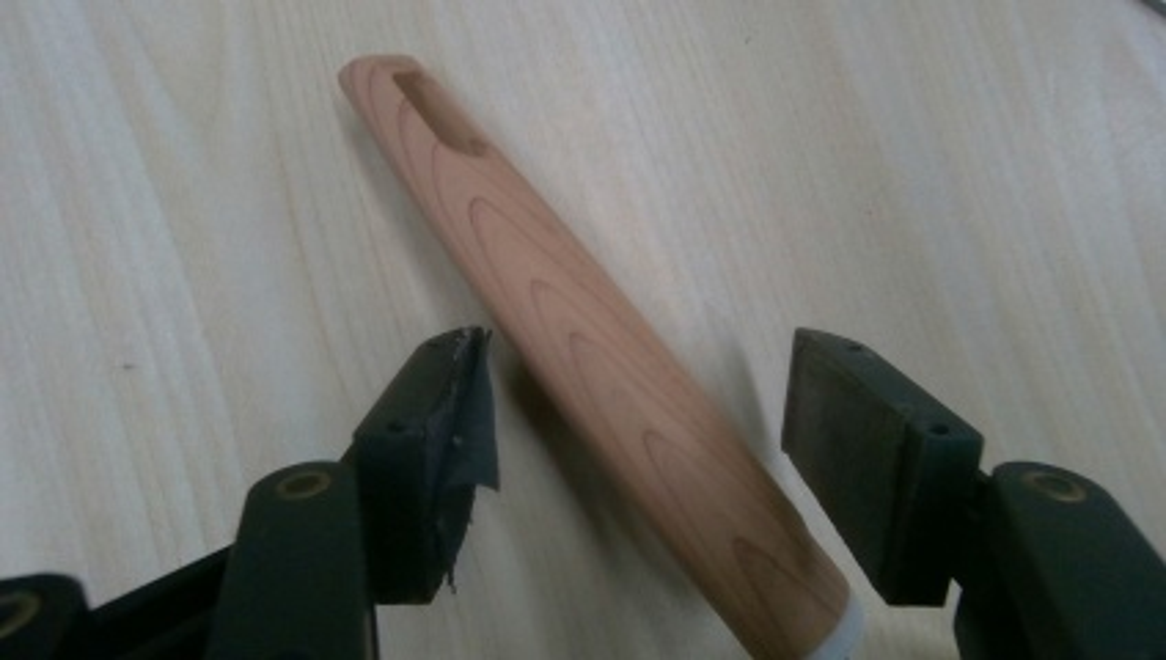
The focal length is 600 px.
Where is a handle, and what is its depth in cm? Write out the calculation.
Location: (642, 413)
Opposite edges: (551, 394), (644, 321)
Size in pixels = sqrt((644 - 551)^2 + (394 - 321)^2) = 118 px
Physical size ≈ 1.9 cm
Distance = focal length * physical size / size in pixels = 600 * 1.9 / 118 = 9.7 cm
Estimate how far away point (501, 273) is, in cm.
9.5
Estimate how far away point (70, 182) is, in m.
0.11
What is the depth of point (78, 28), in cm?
11.4
